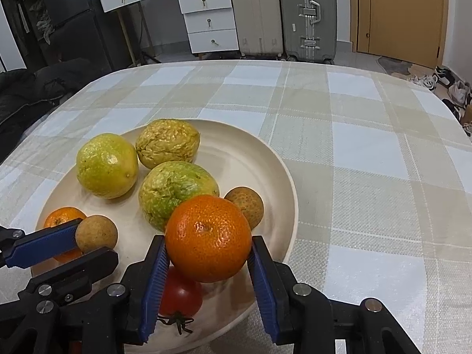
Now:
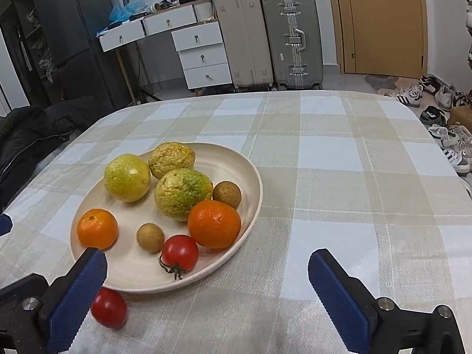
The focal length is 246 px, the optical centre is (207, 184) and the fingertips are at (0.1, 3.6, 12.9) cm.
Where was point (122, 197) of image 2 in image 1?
[98, 193]
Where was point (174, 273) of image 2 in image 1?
[176, 324]
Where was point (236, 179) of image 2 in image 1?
[253, 177]
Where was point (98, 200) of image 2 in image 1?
[69, 194]
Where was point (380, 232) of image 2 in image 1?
[430, 270]
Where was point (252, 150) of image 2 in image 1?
[273, 134]
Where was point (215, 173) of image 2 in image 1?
[225, 164]
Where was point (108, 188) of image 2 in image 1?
[80, 181]
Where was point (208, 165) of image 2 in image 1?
[217, 151]
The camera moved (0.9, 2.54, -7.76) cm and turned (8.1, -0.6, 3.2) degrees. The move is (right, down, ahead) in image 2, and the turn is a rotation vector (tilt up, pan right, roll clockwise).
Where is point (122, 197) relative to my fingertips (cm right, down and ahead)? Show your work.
In image 1: (98, 193)
Lens distortion: small
With the camera's turn undone = (98, 193) rotated by (-8.1, 0.6, -3.2) degrees = (101, 234)
Shift in y = 234 − 197 = 37 px
Pixels from centre = 234 − 184 = 50 px
Depth = (focal length × move down − pixels from centre × move ahead) ÷ shift = (246 × 2.54 − 50 × (-7.76)) ÷ 37 = (624.84 − (-388)) ÷ 37 = 1012.84 ÷ 37 = 27.4 cm
Right of the camera ≈ -9.9 cm
Down from the camera ≈ 1.5 cm
From the fingertips = (right, down, depth) − fingertips = (-9.9, 1.5, 27.4) − (0.1, 3.6, 12.9) = (-10.0, -2.1, 14.5) cm
Between the fingers? no
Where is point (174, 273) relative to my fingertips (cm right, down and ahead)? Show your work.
In image 1: (176, 324)
Lens distortion: too large to triangulate
Depth by eye ≈ 18.7 cm
Right of the camera ≈ -2.6 cm
Down from the camera ≈ 7.1 cm
From the fingertips = (right, down, depth) − fingertips = (-2.6, 7.1, 18.7) − (0.1, 3.6, 12.9) = (-2.7, 3.5, 5.8) cm
Between the fingers? no
